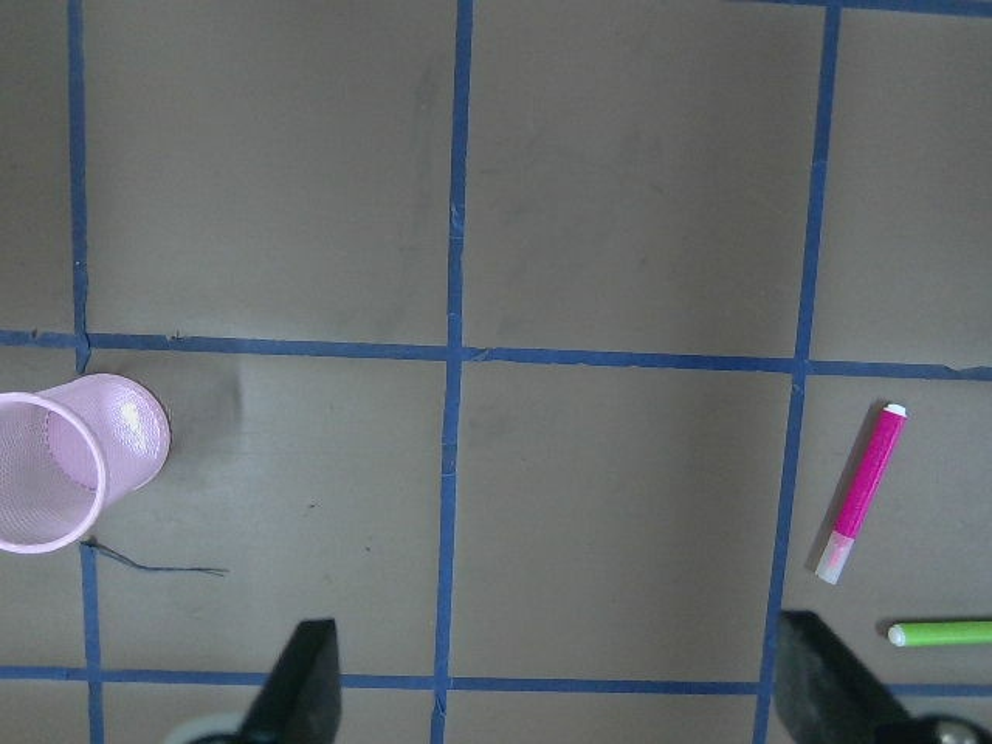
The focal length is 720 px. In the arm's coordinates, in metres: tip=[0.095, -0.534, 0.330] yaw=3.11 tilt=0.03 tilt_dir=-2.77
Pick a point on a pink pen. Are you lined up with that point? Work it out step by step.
Pink pen: pixel (864, 493)
Where the gripper would land: (505, 417)
Error right in the image ≈ 0.250 m
Error up in the image ≈ -0.058 m
Image right, in the arm's axes = (cos(yaw), sin(yaw)) = (cos(3.11), sin(3.11)) = (-1.000, 0.032)
Image up, in the arm's axes = (-sin(yaw), cos(yaw)) = (-0.032, -1.000)
Move = error right × image right + error up × image up = 0.250 × (-1.000, 0.032) + (-0.058) × (-0.032, -1.000) = (-0.248, 0.066) m
Target = tip + move = (0.095, -0.534) + (-0.248, 0.066) = (-0.153, -0.468) m
Length of the move = √((-0.248)² + 0.066²) = 0.257 m
Lined up (within 0.02 m)? 0.257 ≥ 0.02, so no
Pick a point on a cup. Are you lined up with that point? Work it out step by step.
Cup: pixel (72, 467)
Where the gripper would land: (505, 417)
Error right in the image ≈ -0.290 m
Error up in the image ≈ -0.025 m
Image right, in the arm's axes = (cos(yaw), sin(yaw)) = (cos(3.11), sin(3.11)) = (-1.000, 0.032)
Image up, in the arm's axes = (-sin(yaw), cos(yaw)) = (-0.032, -1.000)
Move = error right × image right + error up × image up = -0.290 × (-1.000, 0.032) + (-0.025) × (-0.032, -1.000) = (0.291, 0.016) m
Target = tip + move = (0.095, -0.534) + (0.291, 0.016) = (0.386, -0.518) m
Length of the move = √(0.291² + 0.016²) = 0.291 m
Lined up (within 0.02 m)? 0.291 ≥ 0.02, so no
